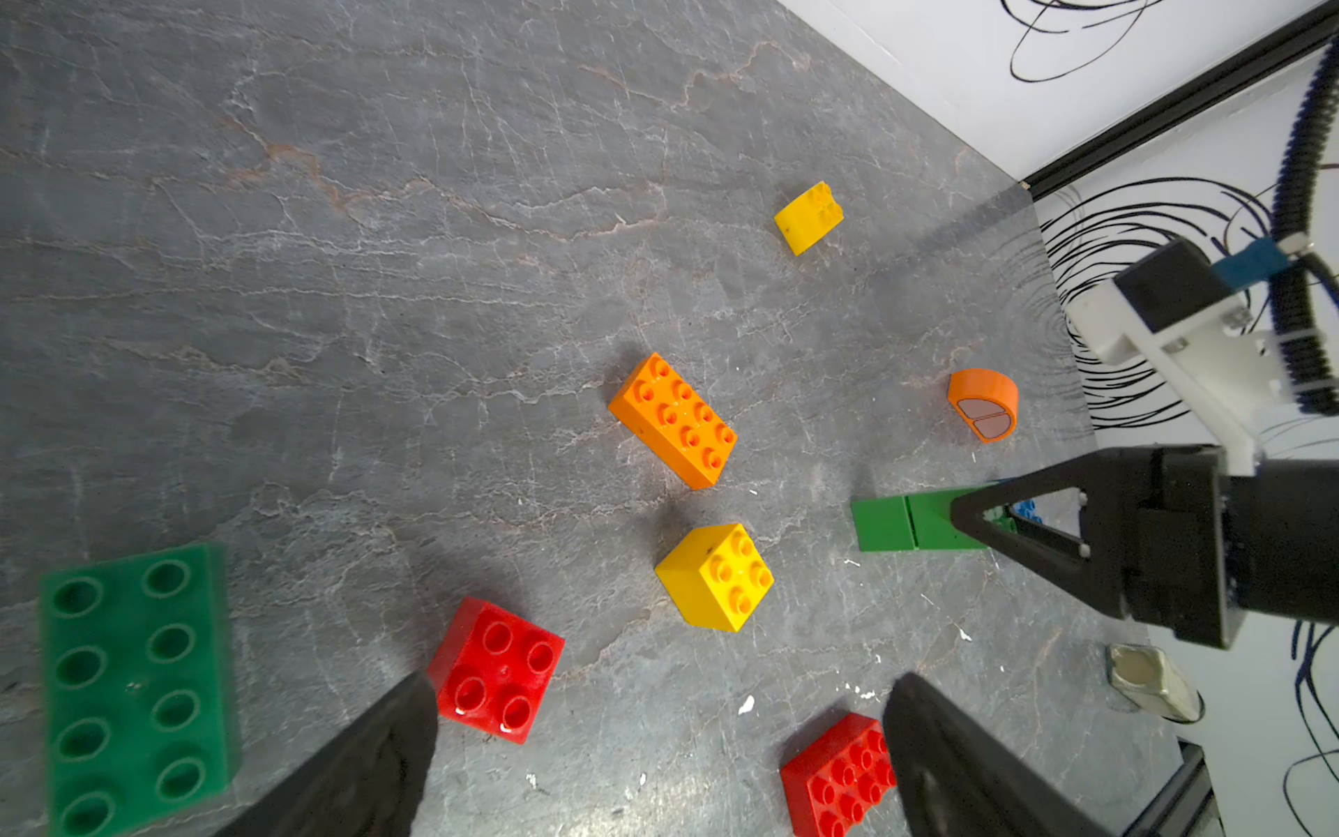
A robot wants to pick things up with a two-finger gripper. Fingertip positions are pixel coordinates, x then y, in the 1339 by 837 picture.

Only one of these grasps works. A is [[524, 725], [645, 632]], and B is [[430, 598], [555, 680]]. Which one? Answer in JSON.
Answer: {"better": "B", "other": "finger_hits_object"}

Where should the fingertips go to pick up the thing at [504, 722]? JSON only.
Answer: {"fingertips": [[408, 742], [550, 580]]}

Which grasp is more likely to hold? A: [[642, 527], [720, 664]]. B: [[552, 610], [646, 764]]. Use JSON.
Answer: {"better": "A", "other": "misses"}

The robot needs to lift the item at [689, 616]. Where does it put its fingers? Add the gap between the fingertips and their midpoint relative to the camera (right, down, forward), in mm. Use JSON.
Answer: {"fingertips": [[649, 620], [737, 520]], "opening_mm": 69, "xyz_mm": [16, 65, 228]}

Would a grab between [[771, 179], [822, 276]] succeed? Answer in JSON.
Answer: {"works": true}

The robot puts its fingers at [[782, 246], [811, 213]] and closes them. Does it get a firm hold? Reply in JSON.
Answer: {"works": false, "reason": "finger_hits_object"}

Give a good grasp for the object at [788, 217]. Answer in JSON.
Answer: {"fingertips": [[785, 189], [823, 252]]}

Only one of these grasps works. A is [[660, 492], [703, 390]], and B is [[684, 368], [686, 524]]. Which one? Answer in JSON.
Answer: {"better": "A", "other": "blocked"}

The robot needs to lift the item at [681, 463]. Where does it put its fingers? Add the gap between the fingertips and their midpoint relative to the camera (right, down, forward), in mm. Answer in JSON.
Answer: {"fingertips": [[668, 354], [672, 510]], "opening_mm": 79, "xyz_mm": [3, 2, 245]}

